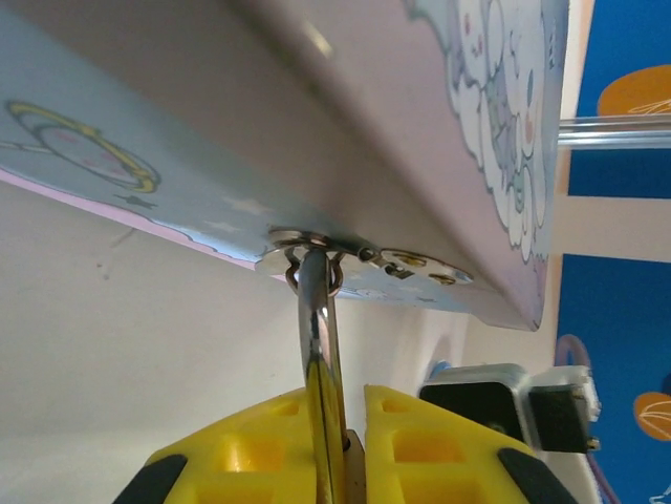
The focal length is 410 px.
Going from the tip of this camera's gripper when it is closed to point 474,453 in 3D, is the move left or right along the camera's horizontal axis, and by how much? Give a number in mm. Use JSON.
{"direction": "right", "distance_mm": 20}

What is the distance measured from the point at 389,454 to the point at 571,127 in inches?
32.98

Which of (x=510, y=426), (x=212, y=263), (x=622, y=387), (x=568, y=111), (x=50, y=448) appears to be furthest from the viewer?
(x=568, y=111)

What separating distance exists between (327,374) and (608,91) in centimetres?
80.2

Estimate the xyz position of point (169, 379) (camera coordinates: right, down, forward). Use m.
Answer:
(-0.046, 0.035, 0.113)

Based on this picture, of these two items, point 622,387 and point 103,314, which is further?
point 622,387

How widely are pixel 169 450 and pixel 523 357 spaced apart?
677mm

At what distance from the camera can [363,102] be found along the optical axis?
3.8cm

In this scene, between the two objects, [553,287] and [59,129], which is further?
[553,287]

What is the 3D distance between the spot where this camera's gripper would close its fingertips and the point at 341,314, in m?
0.118

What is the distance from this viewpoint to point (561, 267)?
67.8 cm

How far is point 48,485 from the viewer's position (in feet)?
0.284

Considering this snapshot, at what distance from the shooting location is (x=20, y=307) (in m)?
0.079

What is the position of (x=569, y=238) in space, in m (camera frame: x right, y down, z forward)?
(0.395, -0.021, 0.691)

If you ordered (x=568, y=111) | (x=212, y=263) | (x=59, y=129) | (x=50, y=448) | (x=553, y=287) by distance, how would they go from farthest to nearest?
(x=568, y=111)
(x=553, y=287)
(x=212, y=263)
(x=50, y=448)
(x=59, y=129)

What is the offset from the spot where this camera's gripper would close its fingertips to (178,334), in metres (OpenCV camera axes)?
(-0.046, -0.012, 0.022)

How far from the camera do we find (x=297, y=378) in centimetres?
17.7

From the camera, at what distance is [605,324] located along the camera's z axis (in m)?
0.622

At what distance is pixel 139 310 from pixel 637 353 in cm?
70.5

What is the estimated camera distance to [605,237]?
0.672 m

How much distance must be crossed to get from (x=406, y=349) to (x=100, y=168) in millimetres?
294

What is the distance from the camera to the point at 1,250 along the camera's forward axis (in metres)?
0.075

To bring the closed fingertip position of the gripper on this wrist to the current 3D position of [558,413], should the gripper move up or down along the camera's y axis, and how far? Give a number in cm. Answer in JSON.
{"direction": "down", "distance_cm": 2.5}

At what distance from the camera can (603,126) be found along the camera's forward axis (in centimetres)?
71.9

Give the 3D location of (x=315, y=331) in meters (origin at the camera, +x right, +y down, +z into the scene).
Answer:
(-0.003, 0.013, 0.068)

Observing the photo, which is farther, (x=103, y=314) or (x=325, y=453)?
(x=103, y=314)
